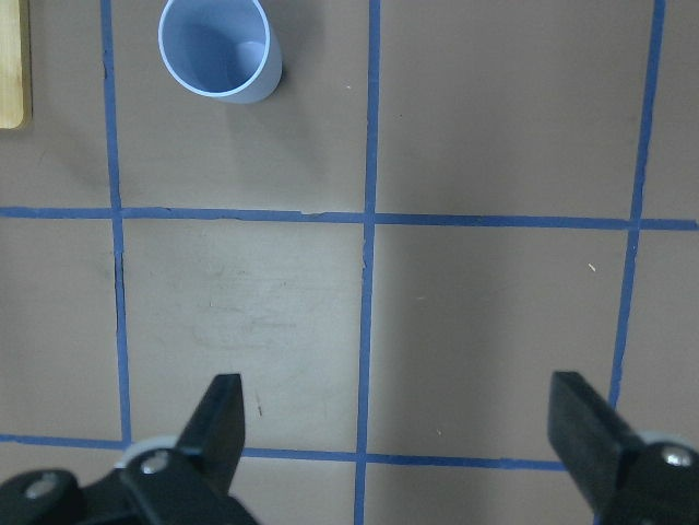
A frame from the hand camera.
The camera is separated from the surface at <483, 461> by 50.3 cm.
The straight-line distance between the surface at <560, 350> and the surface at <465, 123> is 22.9 cm.
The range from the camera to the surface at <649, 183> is 45.2 cm.
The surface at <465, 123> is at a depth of 45.1 cm.
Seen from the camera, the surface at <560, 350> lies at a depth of 48.0 cm.
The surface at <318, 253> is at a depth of 47.7 cm.
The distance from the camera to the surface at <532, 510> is 50.8 cm.
